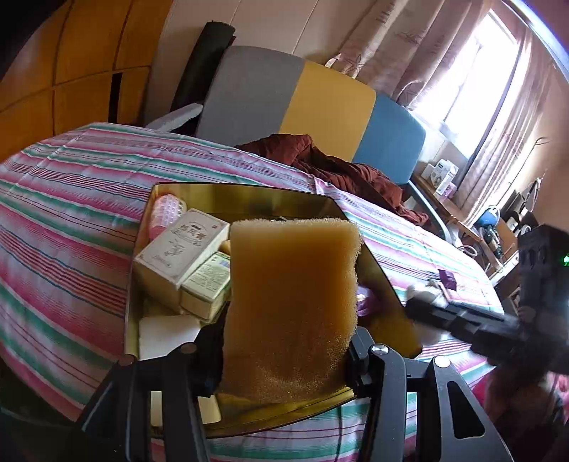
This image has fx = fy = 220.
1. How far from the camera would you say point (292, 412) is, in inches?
6.0 inches
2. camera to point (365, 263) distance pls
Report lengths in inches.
11.2 inches
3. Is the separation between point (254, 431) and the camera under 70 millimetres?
no
